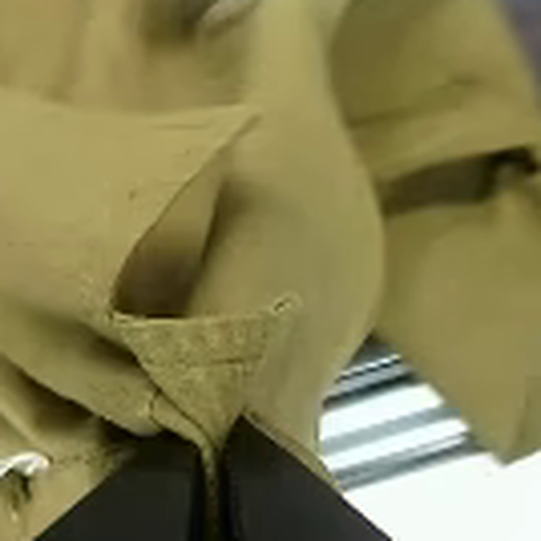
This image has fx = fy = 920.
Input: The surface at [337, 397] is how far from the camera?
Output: 49 centimeters
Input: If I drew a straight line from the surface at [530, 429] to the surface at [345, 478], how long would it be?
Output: 10 centimeters
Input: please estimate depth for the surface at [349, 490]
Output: 48 centimeters
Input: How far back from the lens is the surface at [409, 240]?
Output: 47 centimeters
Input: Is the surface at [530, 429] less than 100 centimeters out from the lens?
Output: yes
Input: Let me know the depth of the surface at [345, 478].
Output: 48 centimeters
